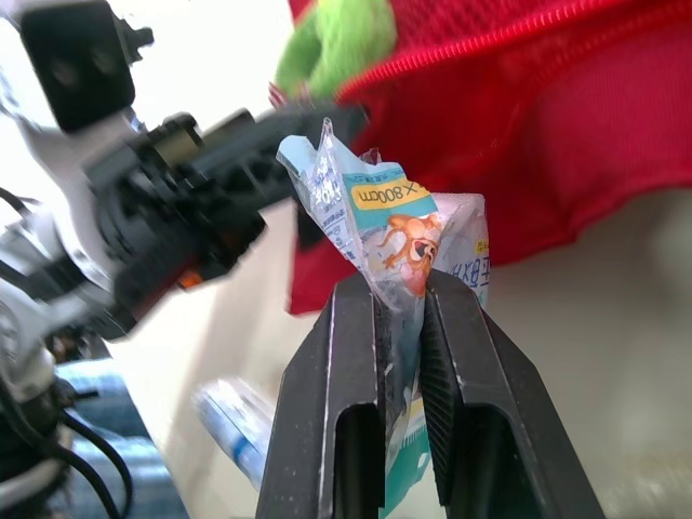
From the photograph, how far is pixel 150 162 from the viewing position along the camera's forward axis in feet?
0.456

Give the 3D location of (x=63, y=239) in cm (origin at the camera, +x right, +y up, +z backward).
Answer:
(-9.7, 0.7, -14.4)

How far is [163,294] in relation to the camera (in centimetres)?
14.3

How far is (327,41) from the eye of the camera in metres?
0.155

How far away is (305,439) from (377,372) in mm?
14

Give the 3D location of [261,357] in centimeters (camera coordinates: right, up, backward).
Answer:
(-4.9, -5.5, -23.8)

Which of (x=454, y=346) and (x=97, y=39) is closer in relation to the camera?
(x=454, y=346)

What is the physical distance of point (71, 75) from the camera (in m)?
0.135

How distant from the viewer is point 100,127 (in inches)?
5.89

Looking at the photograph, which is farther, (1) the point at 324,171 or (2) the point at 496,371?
(1) the point at 324,171

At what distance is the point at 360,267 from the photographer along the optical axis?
76 mm

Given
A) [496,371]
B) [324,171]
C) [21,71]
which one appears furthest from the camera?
[21,71]

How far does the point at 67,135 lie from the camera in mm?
142

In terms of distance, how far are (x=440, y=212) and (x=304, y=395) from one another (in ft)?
0.154

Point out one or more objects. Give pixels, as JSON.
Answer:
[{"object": "crinkled clear packet", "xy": [399, 233]}]

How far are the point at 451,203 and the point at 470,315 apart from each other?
0.030 metres

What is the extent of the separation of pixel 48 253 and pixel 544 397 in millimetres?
164

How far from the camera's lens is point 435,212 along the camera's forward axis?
87mm
